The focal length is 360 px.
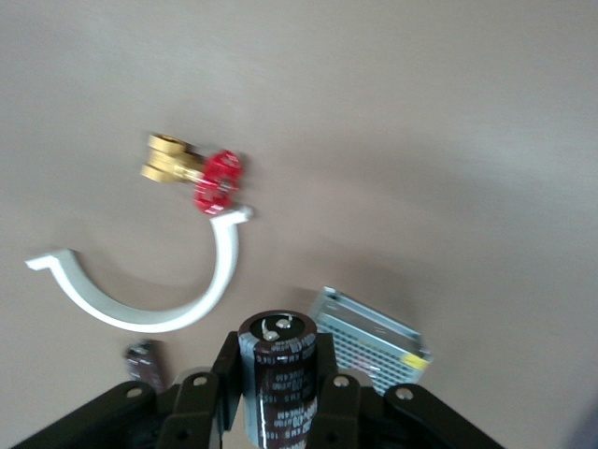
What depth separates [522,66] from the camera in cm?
27.2

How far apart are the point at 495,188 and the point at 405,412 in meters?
0.25

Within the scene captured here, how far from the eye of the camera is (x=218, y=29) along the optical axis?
0.27 m

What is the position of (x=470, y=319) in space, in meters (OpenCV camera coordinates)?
(0.157, 0.085, 0.336)

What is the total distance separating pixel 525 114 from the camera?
0.28 m

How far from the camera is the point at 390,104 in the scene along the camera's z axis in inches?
11.17

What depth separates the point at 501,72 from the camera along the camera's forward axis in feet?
0.90

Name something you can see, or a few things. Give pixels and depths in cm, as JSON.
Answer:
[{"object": "dark brown electrolytic capacitor", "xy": [277, 374], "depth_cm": 13.0}]

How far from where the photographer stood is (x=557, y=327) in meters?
0.34

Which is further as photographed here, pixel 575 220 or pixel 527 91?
pixel 575 220

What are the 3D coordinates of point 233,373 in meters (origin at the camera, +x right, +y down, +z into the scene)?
(-0.026, 0.054, 0.134)

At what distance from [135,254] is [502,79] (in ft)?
1.12

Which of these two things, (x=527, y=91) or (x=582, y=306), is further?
(x=582, y=306)

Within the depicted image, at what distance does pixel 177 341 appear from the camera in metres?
0.36

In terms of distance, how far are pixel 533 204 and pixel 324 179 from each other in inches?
6.95

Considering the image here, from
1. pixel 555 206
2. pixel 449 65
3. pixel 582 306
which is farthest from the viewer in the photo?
pixel 582 306

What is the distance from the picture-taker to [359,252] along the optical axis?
12.63 inches

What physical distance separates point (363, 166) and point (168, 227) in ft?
0.59
